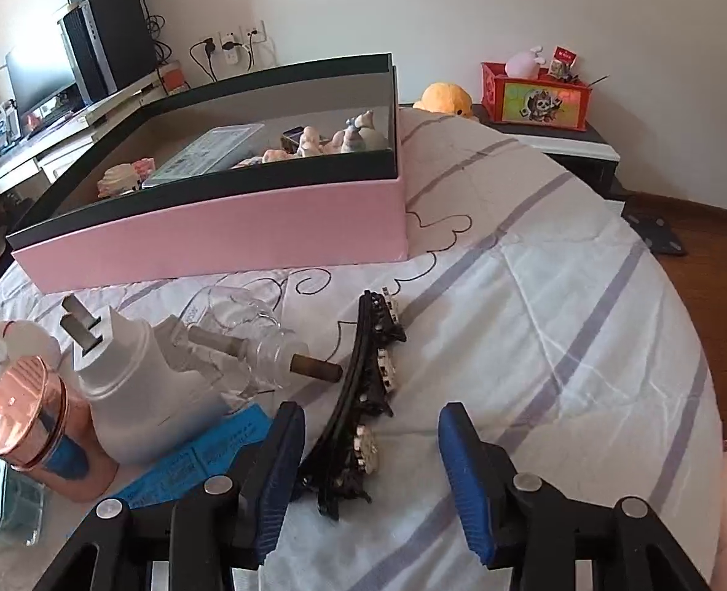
Looking at the point at (600, 416) and the point at (349, 357), the camera sits closer to the point at (600, 416).
The vector from the point at (182, 515) to the black hair clip near (365, 388) has a length of 80 mm.
The camera is separated from the black hair clip near (365, 388) by 131 mm.
Checking the point at (79, 293) against the point at (182, 515), the one with less depth is the point at (182, 515).
The 3D distance between the point at (600, 416) and the point at (671, 376) comes to 45 mm.
